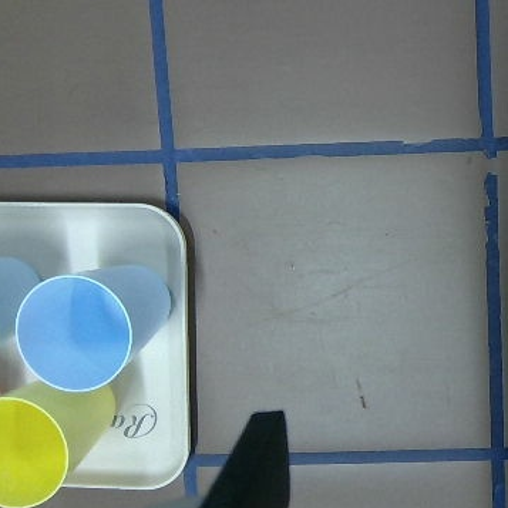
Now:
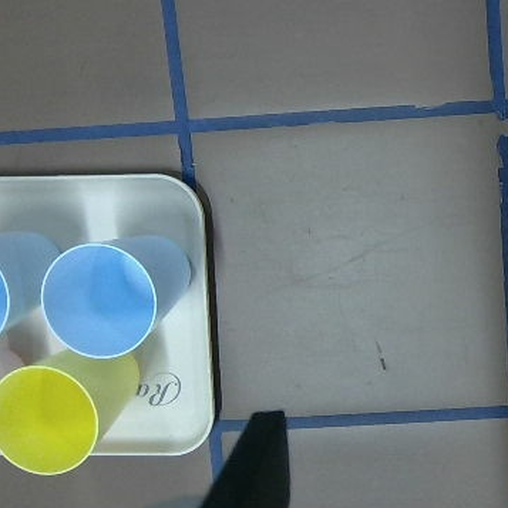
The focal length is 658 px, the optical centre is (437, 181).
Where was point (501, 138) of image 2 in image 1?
[489, 177]
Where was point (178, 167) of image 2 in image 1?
[162, 197]
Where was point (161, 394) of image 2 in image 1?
[137, 426]
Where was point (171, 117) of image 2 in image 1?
[157, 146]
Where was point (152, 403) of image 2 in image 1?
[128, 435]
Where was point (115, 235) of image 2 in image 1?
[96, 264]
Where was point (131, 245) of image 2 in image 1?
[110, 276]
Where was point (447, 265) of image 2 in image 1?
[431, 303]
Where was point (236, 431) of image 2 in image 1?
[212, 465]
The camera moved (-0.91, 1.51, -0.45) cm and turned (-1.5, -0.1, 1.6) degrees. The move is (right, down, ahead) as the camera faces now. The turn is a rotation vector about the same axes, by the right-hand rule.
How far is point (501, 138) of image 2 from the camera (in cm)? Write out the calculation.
Same point in image 1: (489, 177)
Lens distortion: small
With the camera's turn undone = (489, 177) rotated by (1.5, 0.1, -1.6) degrees = (490, 158)
Disparity in y = 158 - 138 = 20 px
Pixels from centre = 158 - 181 = -23 px
Depth = (focal length * move down - pixels from centre * move ahead) / disparity = (658 * 1.51 - (-23) * (-0.45)) / 20 = (993.58 - 10.35) / 20 = 983.23 / 20 = 49.2 cm
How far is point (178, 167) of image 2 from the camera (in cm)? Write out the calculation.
Same point in image 1: (162, 197)
Lens distortion: small
With the camera's turn undone = (162, 197) rotated by (1.5, 0.1, -1.6) degrees = (164, 187)
Disparity in y = 187 - 167 = 20 px
Pixels from centre = 187 - 181 = 6 px
Depth = (focal length * move down - pixels from centre * move ahead) / disparity = (658 * 1.51 - 6 * (-0.45)) / 20 = (993.58 - (-2.7)) / 20 = 996.28 / 20 = 49.8 cm
